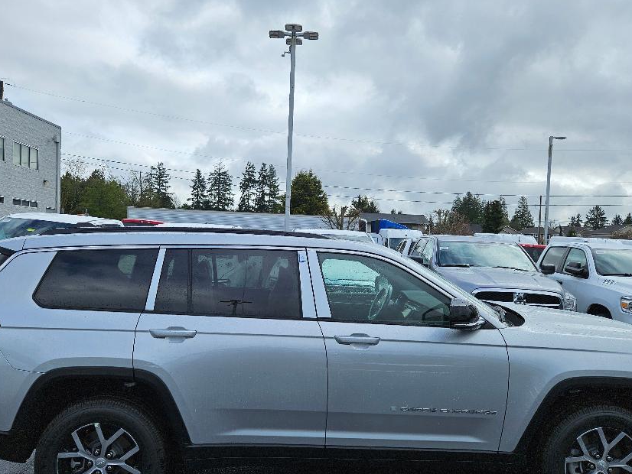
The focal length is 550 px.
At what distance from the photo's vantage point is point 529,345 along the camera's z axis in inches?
135

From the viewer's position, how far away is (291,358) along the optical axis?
10.8 ft

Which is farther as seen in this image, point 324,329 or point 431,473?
point 431,473

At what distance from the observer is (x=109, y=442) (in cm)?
327

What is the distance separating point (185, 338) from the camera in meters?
3.29

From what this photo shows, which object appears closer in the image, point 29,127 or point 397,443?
point 397,443

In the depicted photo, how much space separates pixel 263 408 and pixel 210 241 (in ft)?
3.69

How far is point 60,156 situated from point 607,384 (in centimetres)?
3666

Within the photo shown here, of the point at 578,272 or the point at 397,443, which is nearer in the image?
the point at 397,443

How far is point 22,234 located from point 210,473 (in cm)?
708

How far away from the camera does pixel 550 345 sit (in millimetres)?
3452

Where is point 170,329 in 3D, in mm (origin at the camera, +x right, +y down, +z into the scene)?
(-884, 565, 3308)

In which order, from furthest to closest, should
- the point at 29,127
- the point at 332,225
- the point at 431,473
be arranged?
the point at 332,225 > the point at 29,127 > the point at 431,473

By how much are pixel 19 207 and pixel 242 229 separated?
3070cm

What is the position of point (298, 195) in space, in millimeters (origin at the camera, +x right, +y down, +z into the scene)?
(-2363, -5409, 72067)

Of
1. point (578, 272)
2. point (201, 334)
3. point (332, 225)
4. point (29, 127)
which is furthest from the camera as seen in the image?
point (332, 225)

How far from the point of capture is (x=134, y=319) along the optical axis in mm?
3344

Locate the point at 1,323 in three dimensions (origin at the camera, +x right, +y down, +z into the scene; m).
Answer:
(-1.90, 0.52, 3.28)

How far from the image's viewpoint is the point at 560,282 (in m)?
9.45

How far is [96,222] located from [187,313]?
30.7 ft

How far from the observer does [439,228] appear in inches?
2907

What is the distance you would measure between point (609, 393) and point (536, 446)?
59 cm

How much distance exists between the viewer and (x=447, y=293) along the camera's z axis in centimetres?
353
